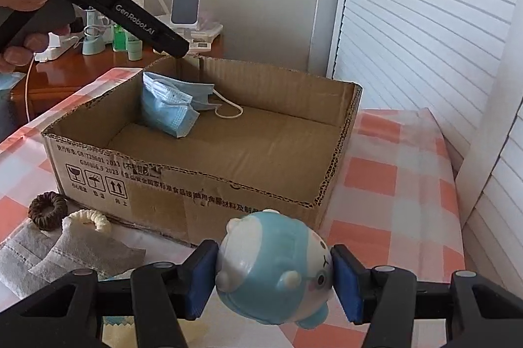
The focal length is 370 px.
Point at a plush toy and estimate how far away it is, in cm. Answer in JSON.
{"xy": [276, 271], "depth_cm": 11.4}
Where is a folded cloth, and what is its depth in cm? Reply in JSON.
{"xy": [61, 261], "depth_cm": 24.0}
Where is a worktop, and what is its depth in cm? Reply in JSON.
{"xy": [392, 173], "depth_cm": 40.9}
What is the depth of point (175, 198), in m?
0.272
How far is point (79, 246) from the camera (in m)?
0.253
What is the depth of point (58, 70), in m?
0.740
